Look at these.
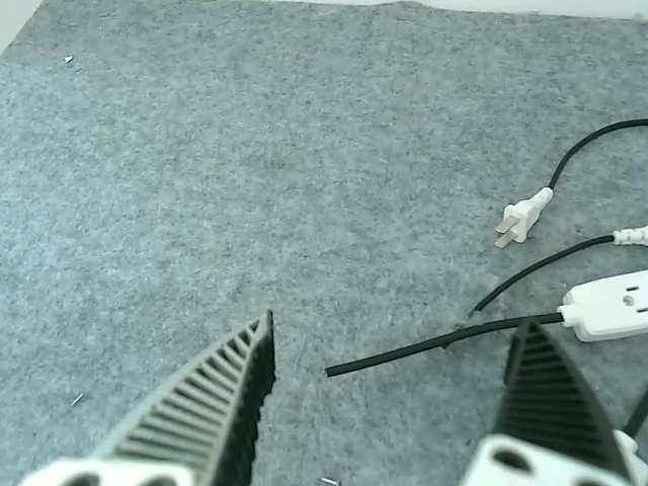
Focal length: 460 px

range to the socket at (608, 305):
240 mm.
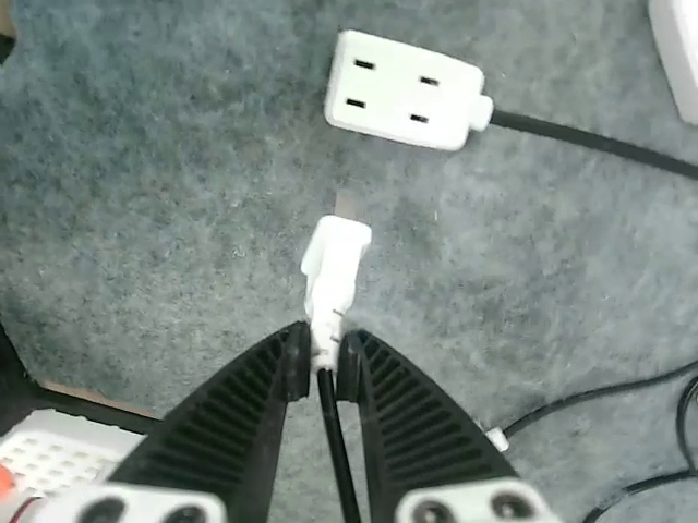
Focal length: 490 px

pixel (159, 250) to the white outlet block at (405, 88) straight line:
117 mm.
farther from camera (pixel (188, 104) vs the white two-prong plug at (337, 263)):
Pixel (188, 104).
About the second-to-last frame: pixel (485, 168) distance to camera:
314 mm.
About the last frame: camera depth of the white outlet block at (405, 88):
160 mm.
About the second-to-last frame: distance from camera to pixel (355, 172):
325 mm.
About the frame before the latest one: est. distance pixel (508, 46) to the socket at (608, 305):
231 mm.
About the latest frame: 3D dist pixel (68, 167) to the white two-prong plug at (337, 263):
119 mm.
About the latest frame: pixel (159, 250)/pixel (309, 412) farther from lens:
Pixel (309, 412).
